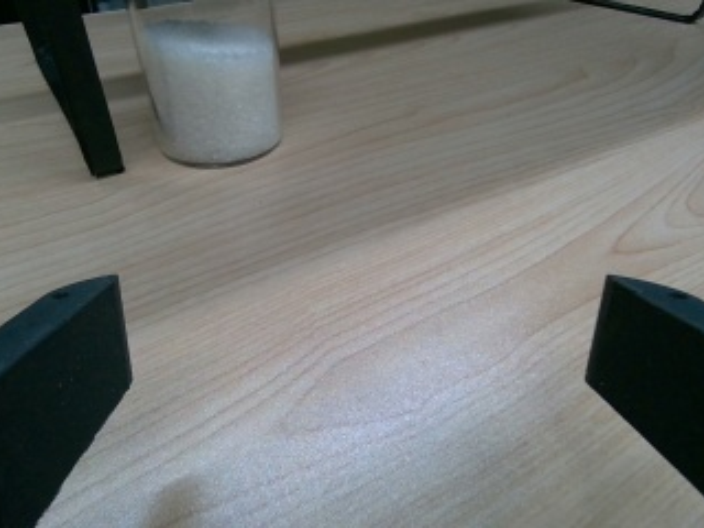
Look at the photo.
Q: Estimate depth: point column 232, row 51. Answer in a sentence.
A: The distance between the lens and point column 232, row 51 is 24.6cm.
Q: From this vantage point, how far off is point column 342, row 291? Answer in a sentence.
A: The z-distance from the camera to point column 342, row 291 is 20.5cm.
Q: What's the camera's distance to point column 86, row 196? Answer in a sentence.
A: Point column 86, row 196 has a depth from the camera of 25.2cm.
Q: Check: point column 192, row 78 nearer than 20cm to camera?
A: no
Q: From where this photo was taken, how far away is point column 465, row 375? Answer in a sentence.
A: The distance from the camera to point column 465, row 375 is 17.6cm.
Q: I need to know: is point column 507, row 403 over 28cm from the camera?
A: no
Q: Depth reading at point column 643, row 199? Answer in a sentence.
A: In camera coordinates, point column 643, row 199 has a depth of 27.1cm.
